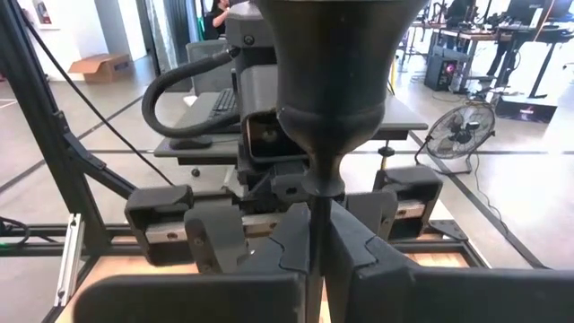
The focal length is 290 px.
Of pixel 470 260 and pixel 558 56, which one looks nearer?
pixel 470 260

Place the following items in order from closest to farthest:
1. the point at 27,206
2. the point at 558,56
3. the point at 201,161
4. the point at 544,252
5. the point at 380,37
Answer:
the point at 380,37, the point at 201,161, the point at 544,252, the point at 27,206, the point at 558,56

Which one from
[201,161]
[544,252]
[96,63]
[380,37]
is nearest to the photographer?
[380,37]

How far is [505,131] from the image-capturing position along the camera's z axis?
120.99 inches

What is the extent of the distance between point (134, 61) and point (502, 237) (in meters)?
5.851

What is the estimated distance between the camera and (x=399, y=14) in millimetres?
61

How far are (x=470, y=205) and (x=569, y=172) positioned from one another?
1129mm

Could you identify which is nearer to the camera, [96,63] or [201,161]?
[201,161]

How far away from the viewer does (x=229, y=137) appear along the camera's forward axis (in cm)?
87.5

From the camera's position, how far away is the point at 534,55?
361.3 centimetres

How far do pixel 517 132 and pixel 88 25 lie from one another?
6042 millimetres

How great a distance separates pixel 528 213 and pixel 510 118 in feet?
6.419

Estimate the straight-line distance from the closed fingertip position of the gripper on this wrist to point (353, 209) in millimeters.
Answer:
57

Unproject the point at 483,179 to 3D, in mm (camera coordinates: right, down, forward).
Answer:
(1596, 144, 2300)

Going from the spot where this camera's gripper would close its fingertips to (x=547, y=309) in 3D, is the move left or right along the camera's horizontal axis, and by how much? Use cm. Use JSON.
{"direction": "right", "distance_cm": 2.2}

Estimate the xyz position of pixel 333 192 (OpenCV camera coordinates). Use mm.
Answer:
(14, 9, 85)

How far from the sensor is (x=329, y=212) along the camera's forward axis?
0.288ft

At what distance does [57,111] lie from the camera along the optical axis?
0.439m

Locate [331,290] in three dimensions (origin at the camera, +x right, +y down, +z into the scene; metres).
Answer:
(0.013, 0.036, 0.081)

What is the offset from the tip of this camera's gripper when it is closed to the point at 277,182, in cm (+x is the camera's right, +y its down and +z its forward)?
(-1.5, -0.6, 6.2)

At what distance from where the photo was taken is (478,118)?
7.411 feet

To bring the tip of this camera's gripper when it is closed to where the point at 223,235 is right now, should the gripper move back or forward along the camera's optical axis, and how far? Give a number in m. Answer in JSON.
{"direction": "forward", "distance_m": 0.042}

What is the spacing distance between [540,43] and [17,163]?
5.755m

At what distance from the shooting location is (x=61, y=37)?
14.136 feet

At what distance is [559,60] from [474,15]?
1.251 m

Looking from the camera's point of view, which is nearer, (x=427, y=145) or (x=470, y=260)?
(x=470, y=260)

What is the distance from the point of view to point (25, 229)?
59.6 cm
